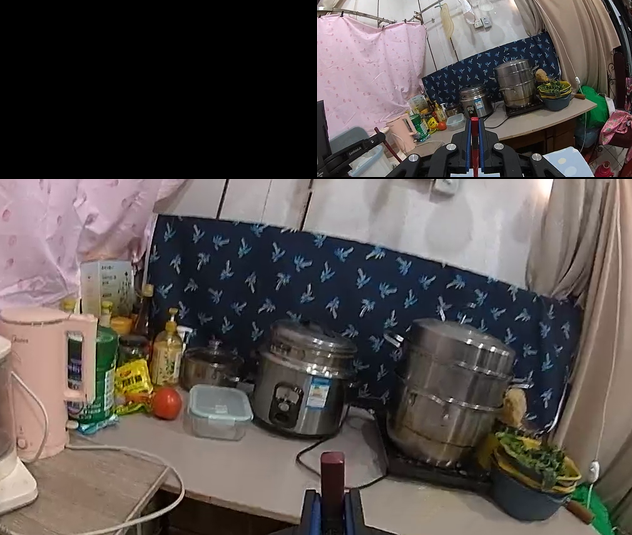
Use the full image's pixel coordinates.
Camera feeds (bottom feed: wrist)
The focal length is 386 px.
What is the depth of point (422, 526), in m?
0.723
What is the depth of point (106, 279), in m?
0.904
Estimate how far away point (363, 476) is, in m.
0.863
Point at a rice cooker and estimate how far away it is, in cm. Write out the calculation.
Location: (300, 385)
Opposite edges: (288, 436), (314, 328)
Size in pixels = sqrt((314 - 288)^2 + (436 - 328)^2) = 111 px
Real size: about 26.8 cm
Depth = focal length * real size / size in pixels = 386 * 26.8 / 111 = 93.2 cm
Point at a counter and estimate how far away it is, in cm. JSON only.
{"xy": [269, 470], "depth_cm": 79.0}
